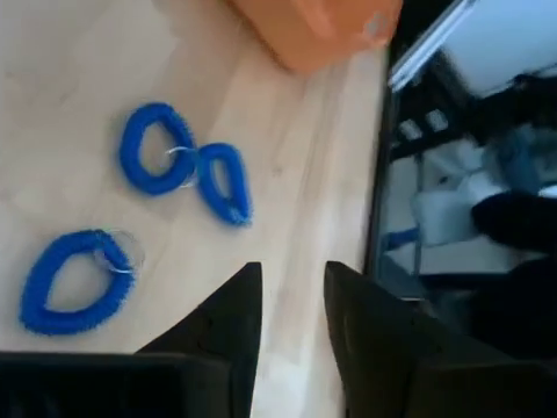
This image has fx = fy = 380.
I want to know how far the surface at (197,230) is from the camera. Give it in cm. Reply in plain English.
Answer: In this image, the depth of the surface at (197,230) is roughly 22.8 cm.
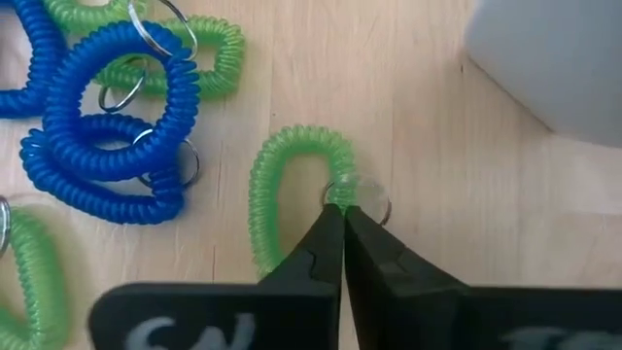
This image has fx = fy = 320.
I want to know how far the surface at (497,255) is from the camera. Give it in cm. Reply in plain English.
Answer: In this image, the depth of the surface at (497,255) is roughly 11.3 cm.
